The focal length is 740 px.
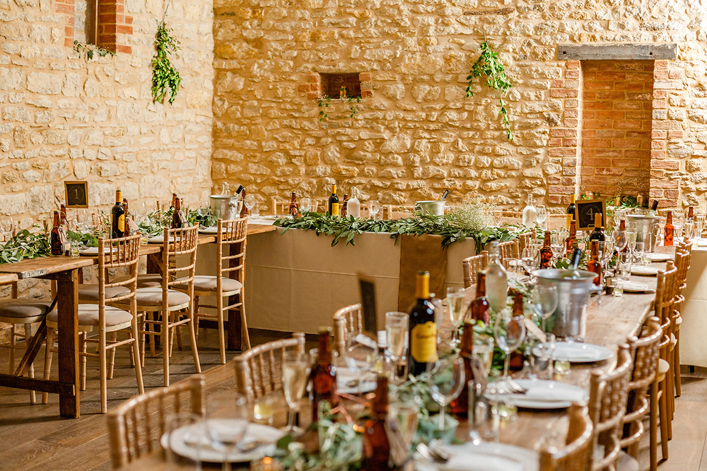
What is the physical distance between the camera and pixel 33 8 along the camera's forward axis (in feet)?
18.7

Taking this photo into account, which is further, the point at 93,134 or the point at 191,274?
the point at 93,134

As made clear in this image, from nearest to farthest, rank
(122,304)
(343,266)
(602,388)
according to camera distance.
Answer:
1. (602,388)
2. (122,304)
3. (343,266)

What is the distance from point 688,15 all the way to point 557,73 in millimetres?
1232

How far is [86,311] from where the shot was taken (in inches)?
165

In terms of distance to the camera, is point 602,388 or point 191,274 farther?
point 191,274

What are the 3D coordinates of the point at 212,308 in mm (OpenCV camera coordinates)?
(-1075, 557, 5652)

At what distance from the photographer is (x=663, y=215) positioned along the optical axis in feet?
22.5

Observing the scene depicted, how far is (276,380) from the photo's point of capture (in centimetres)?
448

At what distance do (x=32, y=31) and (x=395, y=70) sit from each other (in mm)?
3483

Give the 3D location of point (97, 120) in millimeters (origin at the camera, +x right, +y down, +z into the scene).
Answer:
(-2232, -1004, 6441)

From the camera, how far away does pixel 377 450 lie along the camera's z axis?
4.75 feet

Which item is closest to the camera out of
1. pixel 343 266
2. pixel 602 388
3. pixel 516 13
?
pixel 602 388

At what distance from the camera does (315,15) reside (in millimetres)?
7832

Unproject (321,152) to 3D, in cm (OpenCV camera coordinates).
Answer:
(-35, -89, 797)

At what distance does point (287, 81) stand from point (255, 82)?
38cm

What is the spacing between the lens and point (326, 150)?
7.95 m

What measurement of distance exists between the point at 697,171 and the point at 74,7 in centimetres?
574

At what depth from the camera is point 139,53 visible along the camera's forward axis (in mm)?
6871

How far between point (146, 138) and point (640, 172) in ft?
15.8

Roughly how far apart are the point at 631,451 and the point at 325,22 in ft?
20.8

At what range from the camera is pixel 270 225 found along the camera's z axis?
567 centimetres
